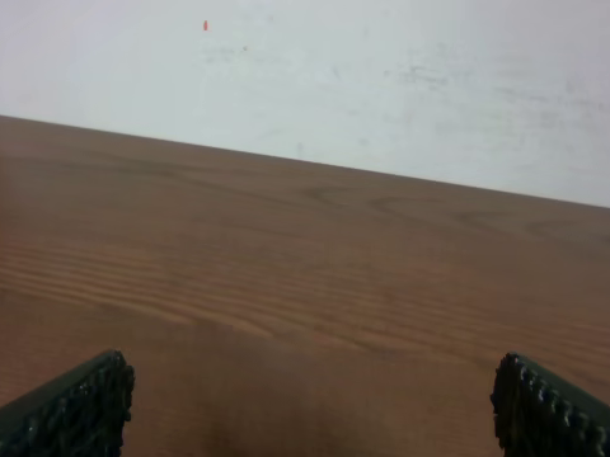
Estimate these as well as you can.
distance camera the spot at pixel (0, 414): 65 millimetres
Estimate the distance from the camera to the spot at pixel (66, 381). 76 millimetres
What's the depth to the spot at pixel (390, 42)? 525 millimetres
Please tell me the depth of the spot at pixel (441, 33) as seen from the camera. 514 millimetres
